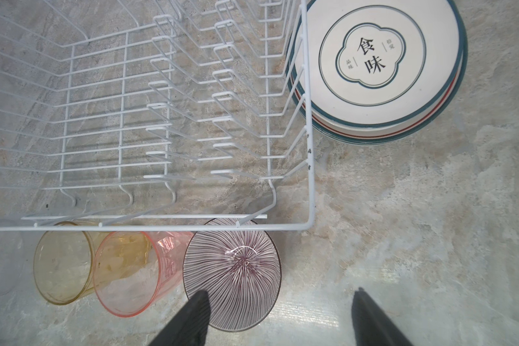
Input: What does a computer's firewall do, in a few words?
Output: Filters network traffic
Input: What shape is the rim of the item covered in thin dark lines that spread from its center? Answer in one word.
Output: Round
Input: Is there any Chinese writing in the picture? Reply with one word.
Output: Yes
Input: Check: the purple-striped bowl at column 234, row 270 lies to the left of the end effector?
Output: yes
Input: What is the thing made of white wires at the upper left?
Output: It is a wire dish rack.
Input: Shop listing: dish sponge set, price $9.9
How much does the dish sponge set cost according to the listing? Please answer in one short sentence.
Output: The dish sponge set costs $9.9.
